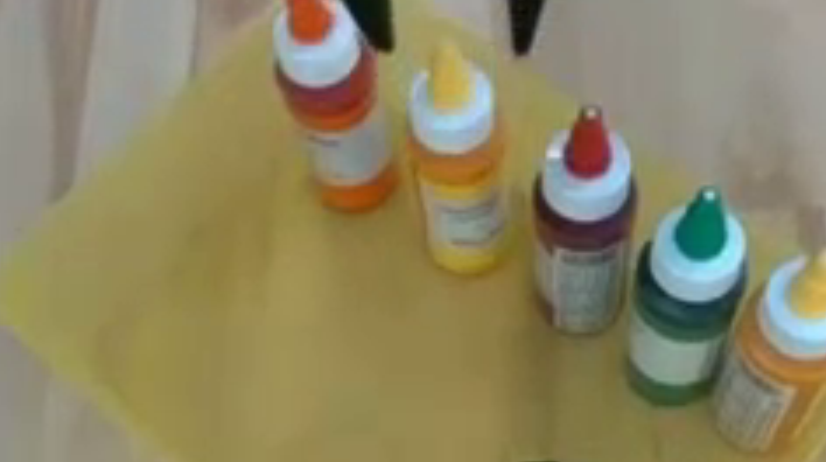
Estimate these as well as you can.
### How wide do my fingers need to spread to hold the cap at pixel [694, 253]? Roughly is fine. Reply in plain English.
Around 0.03m across.

